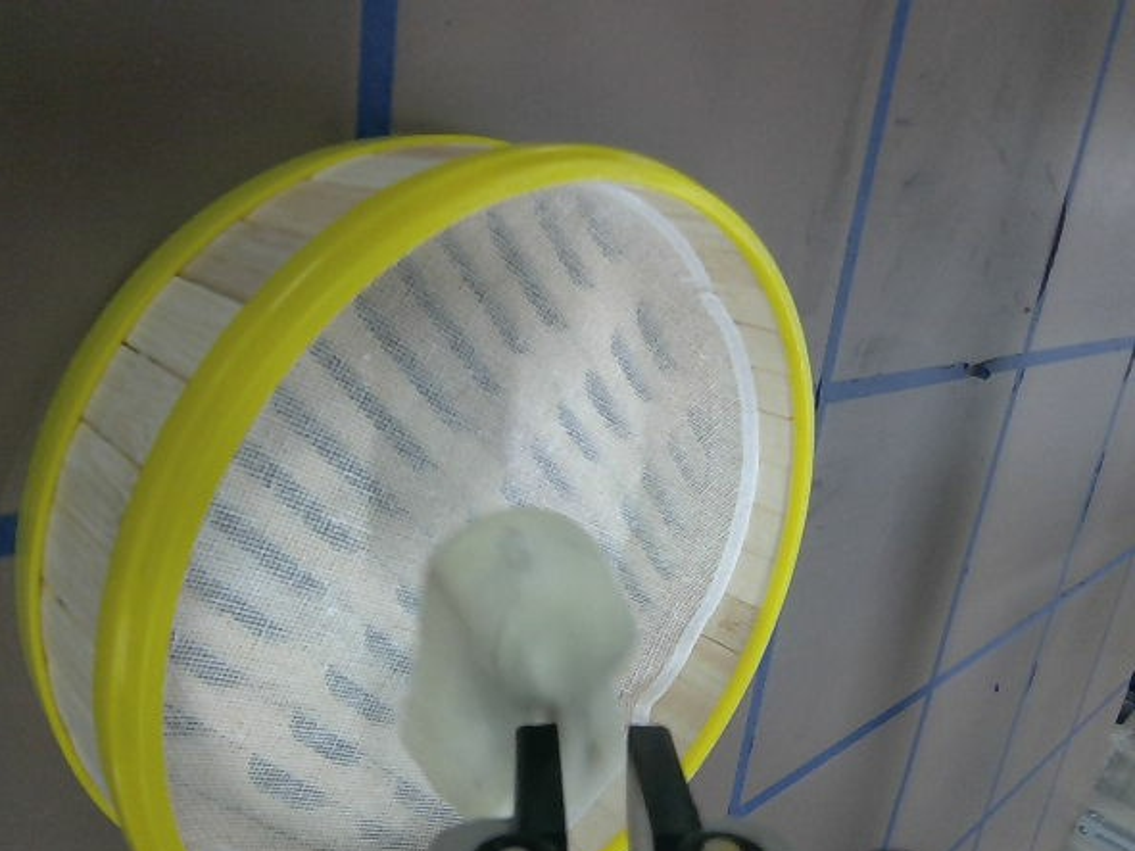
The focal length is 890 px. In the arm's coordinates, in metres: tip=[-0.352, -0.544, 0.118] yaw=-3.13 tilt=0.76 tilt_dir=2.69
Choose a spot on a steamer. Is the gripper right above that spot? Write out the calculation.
Steamer: at (411, 337)
Spot straight below the gripper: (593, 782)
Offset right in the image ≈ 0.024 m (measured parallel to the ground, though from here the point appears left of the landing spot)
Offset up in the image ≈ 0.060 m
Image right, in the arm's axes = (cos(yaw), sin(yaw)) = (cos(-3.13), sin(-3.13)) = (-1.000, -0.012)
Image up, in the arm's axes = (-sin(yaw), cos(yaw)) = (0.012, -1.000)
Move = offset right × image right + offset up × image up = 0.024 × (-1.000, -0.012) + 0.060 × (0.012, -1.000) = (-0.023, -0.060) m
New position = tip + move = (-0.352, -0.544) + (-0.023, -0.060) = (-0.375, -0.604) m
Distance to move = √((-0.023)² + (-0.060)²) = 0.064 m
Lined up (within 0.02 m)? 0.064 ≥ 0.02, so no
